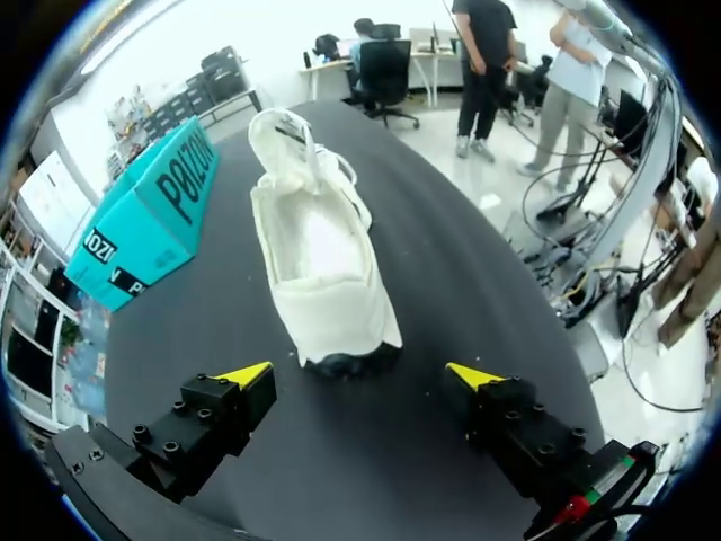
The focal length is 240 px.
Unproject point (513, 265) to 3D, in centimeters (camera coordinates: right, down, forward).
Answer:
(17.0, -1.2, 22.6)

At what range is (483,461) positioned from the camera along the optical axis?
135mm

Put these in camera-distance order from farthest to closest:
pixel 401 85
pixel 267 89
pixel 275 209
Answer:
pixel 267 89 > pixel 401 85 > pixel 275 209

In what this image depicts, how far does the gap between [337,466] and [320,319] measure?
0.135 meters

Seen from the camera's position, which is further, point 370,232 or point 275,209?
point 370,232

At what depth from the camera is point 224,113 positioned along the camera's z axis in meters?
2.048

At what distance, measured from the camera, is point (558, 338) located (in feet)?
0.573

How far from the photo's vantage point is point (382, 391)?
0.604ft

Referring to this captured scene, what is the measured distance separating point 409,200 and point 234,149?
0.539m

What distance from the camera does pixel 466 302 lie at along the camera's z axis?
0.701 feet

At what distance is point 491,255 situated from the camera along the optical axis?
0.237m

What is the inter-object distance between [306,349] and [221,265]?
21.7cm

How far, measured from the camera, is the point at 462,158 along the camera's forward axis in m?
1.582

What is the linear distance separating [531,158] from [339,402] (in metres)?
2.388

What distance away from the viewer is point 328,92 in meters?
2.332

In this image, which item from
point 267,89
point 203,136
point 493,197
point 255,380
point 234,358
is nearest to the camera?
point 255,380

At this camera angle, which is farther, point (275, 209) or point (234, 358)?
point (234, 358)

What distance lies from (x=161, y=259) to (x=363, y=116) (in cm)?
54.2

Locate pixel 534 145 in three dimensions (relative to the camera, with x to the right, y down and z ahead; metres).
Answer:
(1.773, -1.334, 1.671)

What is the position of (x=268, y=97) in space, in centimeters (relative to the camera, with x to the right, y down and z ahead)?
(-111.3, -216.0, 211.1)

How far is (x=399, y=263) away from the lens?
0.815 feet

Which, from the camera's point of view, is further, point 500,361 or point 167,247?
point 167,247

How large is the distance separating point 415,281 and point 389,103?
211.5 centimetres
